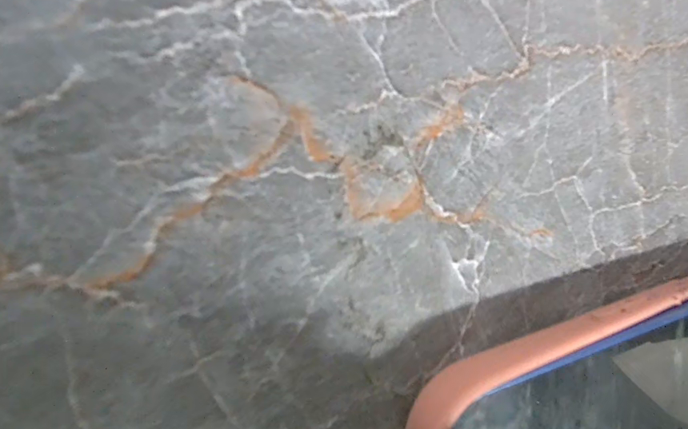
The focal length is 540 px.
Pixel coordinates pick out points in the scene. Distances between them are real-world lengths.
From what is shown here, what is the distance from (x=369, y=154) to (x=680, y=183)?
0.094 metres

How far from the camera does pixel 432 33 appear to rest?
0.332ft

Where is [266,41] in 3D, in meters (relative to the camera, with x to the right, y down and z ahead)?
(-0.012, -0.027, 0.091)

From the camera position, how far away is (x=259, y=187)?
0.093 m

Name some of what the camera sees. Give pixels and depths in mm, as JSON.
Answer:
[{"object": "salmon phone case", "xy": [606, 321], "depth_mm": 113}]

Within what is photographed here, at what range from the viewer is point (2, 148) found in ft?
0.263

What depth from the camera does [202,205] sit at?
9.0cm

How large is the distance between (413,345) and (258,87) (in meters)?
0.054

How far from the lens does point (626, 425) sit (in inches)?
4.55

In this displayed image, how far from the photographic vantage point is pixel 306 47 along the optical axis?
0.305 ft

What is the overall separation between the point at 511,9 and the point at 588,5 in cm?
2.3

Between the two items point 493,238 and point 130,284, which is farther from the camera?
point 493,238

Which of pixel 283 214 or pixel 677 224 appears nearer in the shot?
pixel 283 214

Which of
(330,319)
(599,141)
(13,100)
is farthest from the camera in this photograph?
(599,141)

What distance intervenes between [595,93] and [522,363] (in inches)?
2.45

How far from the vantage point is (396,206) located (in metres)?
0.103

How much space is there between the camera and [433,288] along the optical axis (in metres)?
0.107

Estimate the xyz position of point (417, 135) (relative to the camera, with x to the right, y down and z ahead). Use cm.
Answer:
(1.5, -1.5, 10.3)
